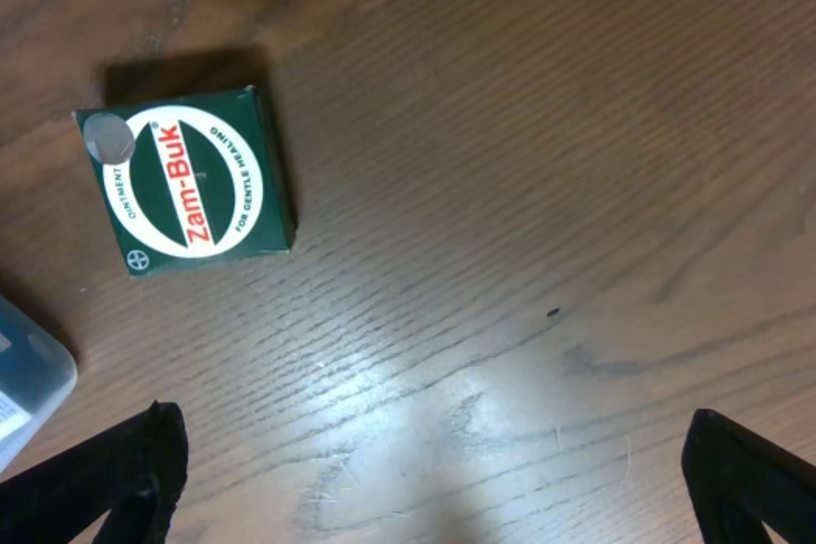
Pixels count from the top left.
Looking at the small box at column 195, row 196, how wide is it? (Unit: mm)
62 mm
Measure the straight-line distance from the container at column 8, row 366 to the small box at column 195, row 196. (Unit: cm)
11.0 cm
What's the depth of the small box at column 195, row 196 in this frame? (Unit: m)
0.181 m
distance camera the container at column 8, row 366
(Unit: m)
0.202 m
